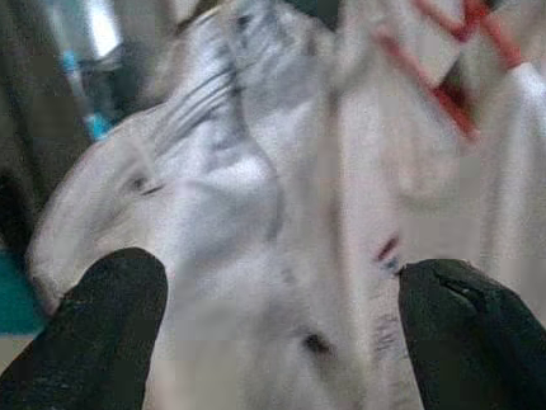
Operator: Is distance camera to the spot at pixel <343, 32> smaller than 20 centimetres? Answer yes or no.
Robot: no
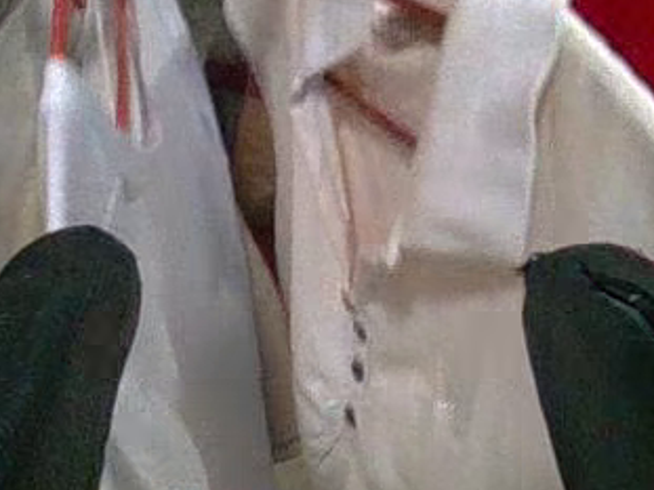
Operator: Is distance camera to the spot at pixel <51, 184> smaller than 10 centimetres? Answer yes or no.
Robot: no
